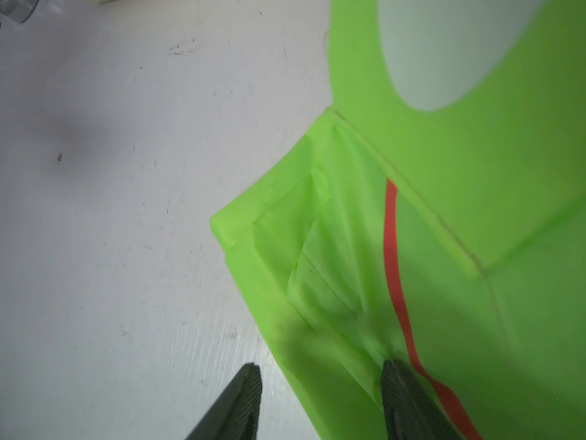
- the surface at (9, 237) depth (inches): 10.8
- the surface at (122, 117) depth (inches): 7.8
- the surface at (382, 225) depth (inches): 3.8
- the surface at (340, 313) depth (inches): 4.1
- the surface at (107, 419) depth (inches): 6.9
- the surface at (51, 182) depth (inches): 9.6
